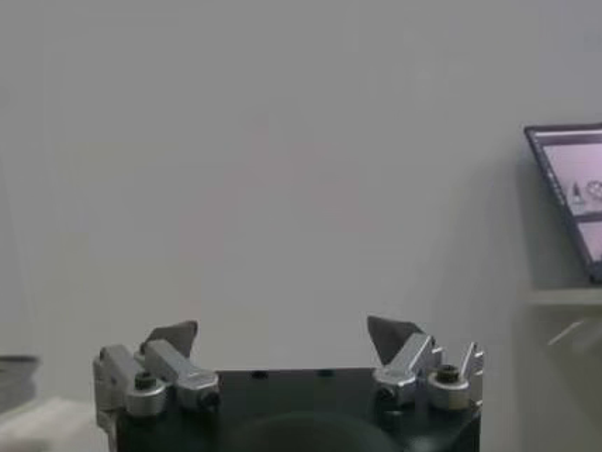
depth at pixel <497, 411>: 65.9cm
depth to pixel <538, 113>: 73.8cm
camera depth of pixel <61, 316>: 60.9cm
